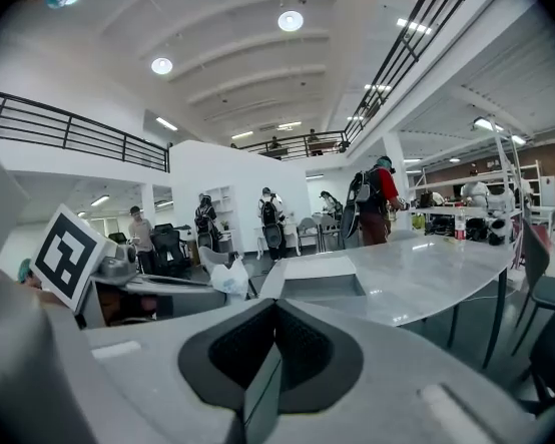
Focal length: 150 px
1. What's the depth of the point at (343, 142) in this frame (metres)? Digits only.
5.036
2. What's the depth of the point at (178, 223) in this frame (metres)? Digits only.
4.008
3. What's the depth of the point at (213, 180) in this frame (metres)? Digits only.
3.822
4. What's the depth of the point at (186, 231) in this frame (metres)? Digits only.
3.624
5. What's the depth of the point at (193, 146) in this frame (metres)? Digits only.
3.862
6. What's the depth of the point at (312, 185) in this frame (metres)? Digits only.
5.978
